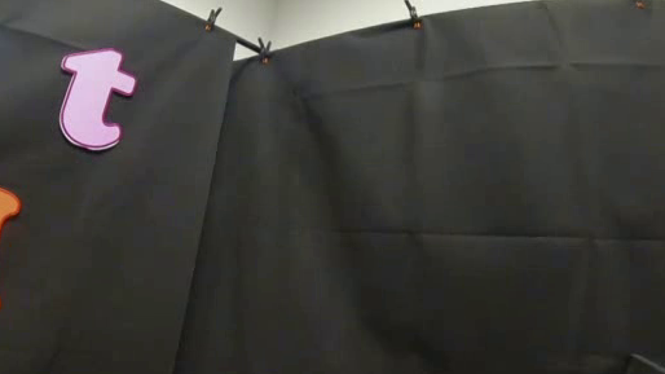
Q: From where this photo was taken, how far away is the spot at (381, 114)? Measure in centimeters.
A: Close to 99 cm.
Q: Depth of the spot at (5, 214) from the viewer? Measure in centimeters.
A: Roughly 64 cm from the viewpoint.
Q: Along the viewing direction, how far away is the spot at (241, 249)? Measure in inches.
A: Roughly 41 in.
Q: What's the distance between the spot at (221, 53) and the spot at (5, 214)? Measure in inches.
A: ~33 in
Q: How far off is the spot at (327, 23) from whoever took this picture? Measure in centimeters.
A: About 198 cm.
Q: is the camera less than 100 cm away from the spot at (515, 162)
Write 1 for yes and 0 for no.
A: 1
